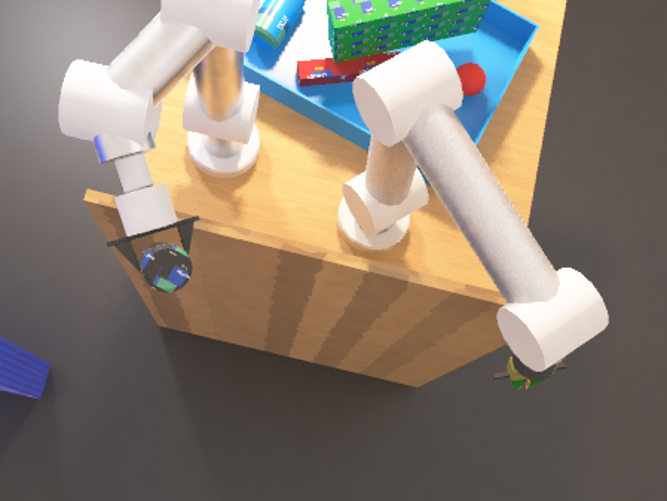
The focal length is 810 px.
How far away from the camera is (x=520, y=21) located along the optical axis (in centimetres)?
169.7

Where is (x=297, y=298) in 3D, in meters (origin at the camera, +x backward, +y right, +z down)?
(-1.645, -0.072, 0.097)

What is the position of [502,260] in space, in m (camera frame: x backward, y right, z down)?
(-1.129, 0.238, 0.015)

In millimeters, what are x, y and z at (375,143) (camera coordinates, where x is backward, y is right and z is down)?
(-1259, 65, -165)

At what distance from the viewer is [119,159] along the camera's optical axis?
1.14 m

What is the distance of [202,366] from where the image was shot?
7.904 feet

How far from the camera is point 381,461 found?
7.839 feet

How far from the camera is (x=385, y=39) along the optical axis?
1.58 m

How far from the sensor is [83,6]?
2.67 metres

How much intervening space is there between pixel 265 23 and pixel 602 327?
899 millimetres

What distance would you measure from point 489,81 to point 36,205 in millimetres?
1466

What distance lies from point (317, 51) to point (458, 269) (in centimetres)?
53.9

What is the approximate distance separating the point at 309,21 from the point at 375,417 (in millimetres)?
1223

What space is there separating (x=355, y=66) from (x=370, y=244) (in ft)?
1.23

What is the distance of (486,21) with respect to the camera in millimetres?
1754

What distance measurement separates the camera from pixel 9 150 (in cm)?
252.1

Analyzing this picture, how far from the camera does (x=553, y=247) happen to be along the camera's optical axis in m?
2.63
